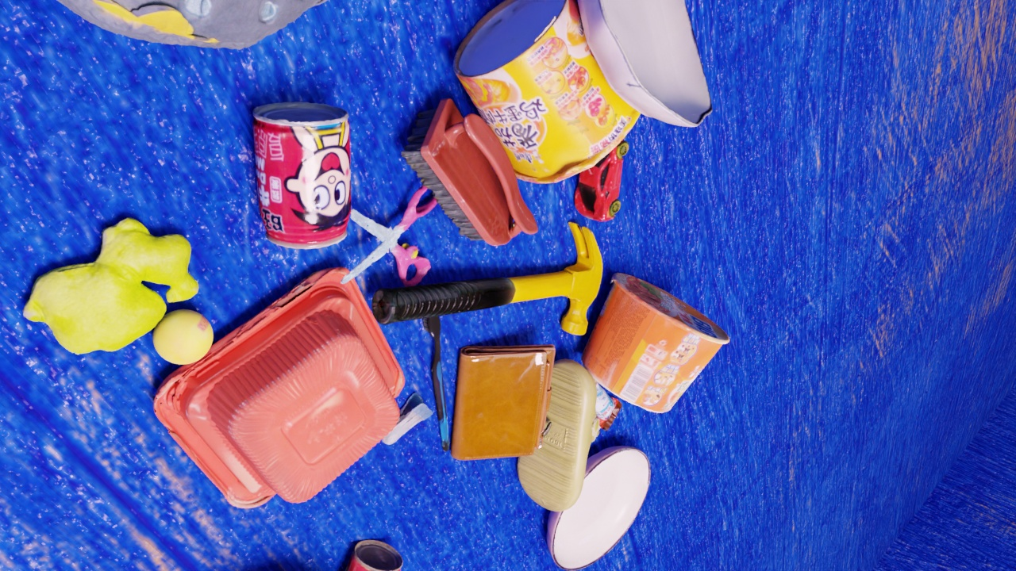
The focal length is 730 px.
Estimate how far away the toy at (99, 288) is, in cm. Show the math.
Edge pixels: (54, 335), (185, 239)
True size across the view ≈ 11.1 cm
Apparent size = sqrt((185 - 54)^2 + (335 - 239)^2) = 162 px
Depth = focal length * true size / apparent size = 730 * 11.1 / 162 = 50.0 cm
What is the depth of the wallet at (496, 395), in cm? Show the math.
Edge pixels: (503, 346), (503, 457)
True size across the view ≈ 12.0 cm
Apparent size = 457 - 346 = 111 px
Depth = focal length * true size / apparent size = 730 * 12.0 / 111 = 78.9 cm
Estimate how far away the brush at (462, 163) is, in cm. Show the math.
Edge pixels: (423, 112), (515, 236)
True size across the view ≈ 13.3 cm
Apparent size = sqrt((515 - 423)^2 + (236 - 112)^2) = 154 px
Depth = focal length * true size / apparent size = 730 * 13.3 / 154 = 63.0 cm
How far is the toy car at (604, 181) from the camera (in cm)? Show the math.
Edge pixels: (620, 142), (609, 220)
True size across the view ≈ 8.1 cm
Apparent size = sqrt((620 - 609)^2 + (220 - 142)^2) = 79 px
Depth = focal length * true size / apparent size = 730 * 8.1 / 79 = 74.8 cm
